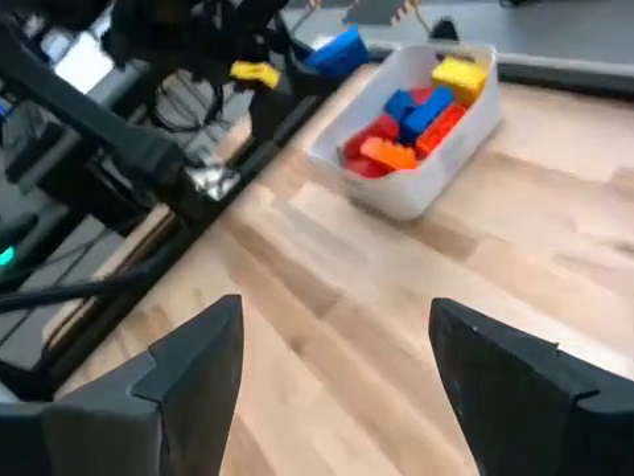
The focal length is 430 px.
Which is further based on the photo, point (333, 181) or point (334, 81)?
point (333, 181)

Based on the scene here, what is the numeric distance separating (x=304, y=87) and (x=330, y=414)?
0.316m

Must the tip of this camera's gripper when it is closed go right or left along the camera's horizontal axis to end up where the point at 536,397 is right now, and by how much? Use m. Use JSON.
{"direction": "right", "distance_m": 0.028}

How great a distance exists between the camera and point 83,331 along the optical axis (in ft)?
2.204

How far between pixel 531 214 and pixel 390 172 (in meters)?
0.143

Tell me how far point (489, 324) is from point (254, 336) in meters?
0.440

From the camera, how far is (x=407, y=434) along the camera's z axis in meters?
0.357

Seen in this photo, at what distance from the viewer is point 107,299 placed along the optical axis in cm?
67.2

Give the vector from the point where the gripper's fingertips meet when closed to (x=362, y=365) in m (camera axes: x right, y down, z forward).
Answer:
(0.037, 0.103, 0.304)

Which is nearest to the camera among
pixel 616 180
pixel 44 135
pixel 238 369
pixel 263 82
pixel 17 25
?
pixel 238 369

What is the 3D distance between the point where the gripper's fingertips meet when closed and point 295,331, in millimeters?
380

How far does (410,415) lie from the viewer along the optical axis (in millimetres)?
366

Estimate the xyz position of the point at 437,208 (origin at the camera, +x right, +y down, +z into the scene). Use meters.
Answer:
(0.132, -0.033, 0.476)

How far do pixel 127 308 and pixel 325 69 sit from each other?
1.548 feet

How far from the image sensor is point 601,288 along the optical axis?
0.347 metres

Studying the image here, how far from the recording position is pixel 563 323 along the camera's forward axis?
1.139 feet

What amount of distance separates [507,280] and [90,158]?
0.856 m

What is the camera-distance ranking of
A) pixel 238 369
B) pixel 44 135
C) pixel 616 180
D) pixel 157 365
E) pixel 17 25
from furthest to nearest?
pixel 44 135 → pixel 17 25 → pixel 616 180 → pixel 238 369 → pixel 157 365

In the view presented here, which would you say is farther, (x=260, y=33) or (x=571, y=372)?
(x=260, y=33)

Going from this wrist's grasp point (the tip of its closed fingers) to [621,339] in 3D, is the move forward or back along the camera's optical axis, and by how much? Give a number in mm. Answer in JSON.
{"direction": "forward", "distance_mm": 213}

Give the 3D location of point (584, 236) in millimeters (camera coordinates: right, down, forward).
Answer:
(232, -2, 378)

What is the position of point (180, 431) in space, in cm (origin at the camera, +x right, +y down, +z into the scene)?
(-2.1, 3.0, 6.4)

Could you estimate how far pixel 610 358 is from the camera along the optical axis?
318 mm

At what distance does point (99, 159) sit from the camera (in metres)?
0.917

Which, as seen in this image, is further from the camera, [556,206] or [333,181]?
[333,181]

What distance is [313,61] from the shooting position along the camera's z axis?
43.7 centimetres

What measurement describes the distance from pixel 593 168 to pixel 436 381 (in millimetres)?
249
